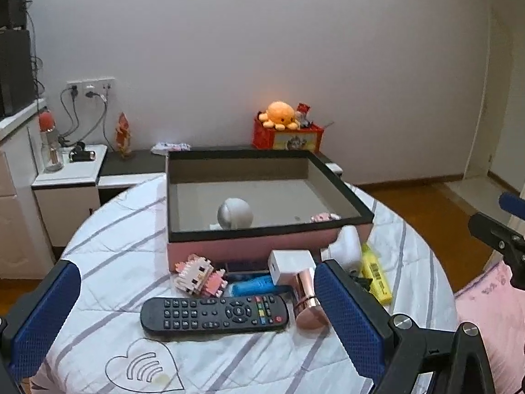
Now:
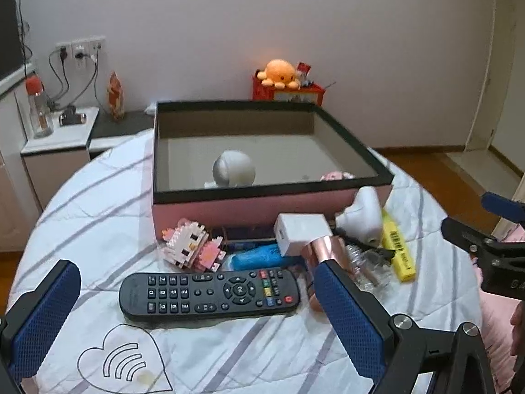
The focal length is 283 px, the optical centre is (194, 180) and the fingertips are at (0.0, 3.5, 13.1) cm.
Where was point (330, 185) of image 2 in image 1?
[317, 225]
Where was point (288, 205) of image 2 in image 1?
[280, 243]
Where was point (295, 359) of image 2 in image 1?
[284, 366]
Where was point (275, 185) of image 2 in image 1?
[269, 227]
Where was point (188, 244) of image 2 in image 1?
[197, 275]
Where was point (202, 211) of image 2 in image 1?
[208, 248]
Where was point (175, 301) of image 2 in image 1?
[186, 320]
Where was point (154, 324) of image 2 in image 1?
[168, 338]
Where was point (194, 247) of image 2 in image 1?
[202, 277]
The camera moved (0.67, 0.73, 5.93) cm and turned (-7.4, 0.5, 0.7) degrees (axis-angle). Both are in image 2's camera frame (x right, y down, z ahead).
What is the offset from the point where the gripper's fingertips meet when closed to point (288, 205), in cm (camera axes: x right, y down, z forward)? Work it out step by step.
In image 1: (280, 243)
Lens distortion: too large to triangulate
Estimated depth ≈ 28.0 cm
Right of the camera ≈ 9.7 cm
Down from the camera ≈ 2.6 cm
From the fingertips = (right, down, depth) − fingertips = (9.7, 2.6, 28.0) − (0.0, 3.5, 13.1) = (9.7, -0.9, 14.9) cm
Between the fingers? no
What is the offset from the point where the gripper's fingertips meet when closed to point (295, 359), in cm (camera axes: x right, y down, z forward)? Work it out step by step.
In image 1: (284, 366)
Lens distortion: too large to triangulate
Estimated depth ≈ 17.3 cm
Right of the camera ≈ 7.6 cm
Down from the camera ≈ 13.6 cm
From the fingertips = (right, down, depth) − fingertips = (7.6, 13.6, 17.3) − (0.0, 3.5, 13.1) = (7.6, 10.1, 4.2) cm
Between the fingers? no
